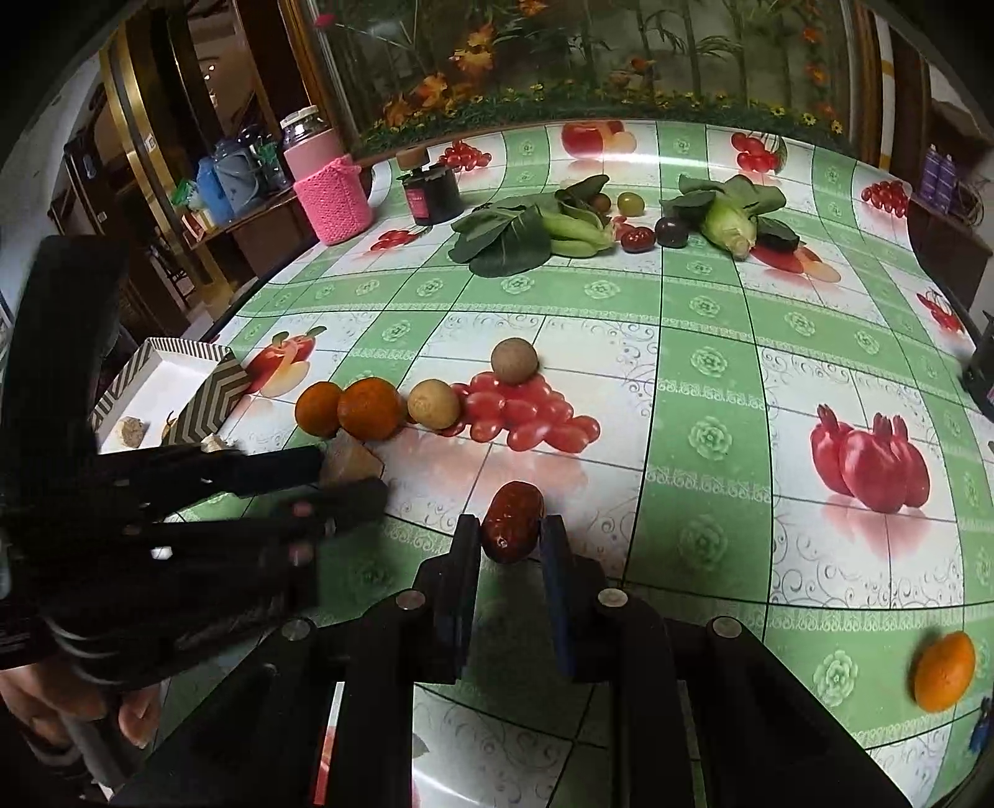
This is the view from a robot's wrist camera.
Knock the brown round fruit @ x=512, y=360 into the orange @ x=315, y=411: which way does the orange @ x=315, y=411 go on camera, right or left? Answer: Left
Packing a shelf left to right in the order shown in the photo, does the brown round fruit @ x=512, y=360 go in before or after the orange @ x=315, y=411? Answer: After
